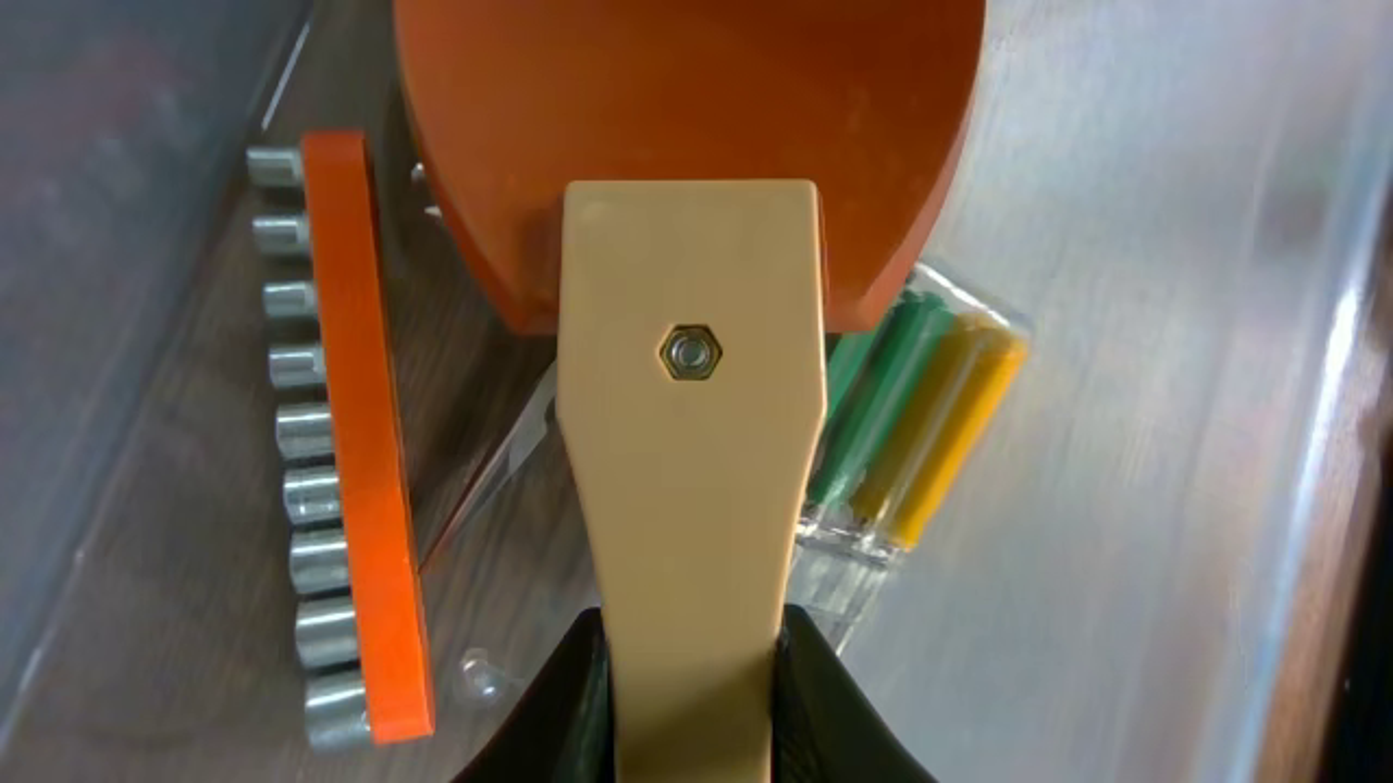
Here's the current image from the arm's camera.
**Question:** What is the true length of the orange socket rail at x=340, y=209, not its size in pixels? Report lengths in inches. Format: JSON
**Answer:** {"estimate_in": 4.5}

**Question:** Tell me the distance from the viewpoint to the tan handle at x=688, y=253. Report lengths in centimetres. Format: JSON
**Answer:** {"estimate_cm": 8.4}

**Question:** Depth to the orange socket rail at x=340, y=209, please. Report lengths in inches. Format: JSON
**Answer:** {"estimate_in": 5.1}

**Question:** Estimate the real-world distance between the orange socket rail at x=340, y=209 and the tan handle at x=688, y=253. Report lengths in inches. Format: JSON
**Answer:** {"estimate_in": 3.2}

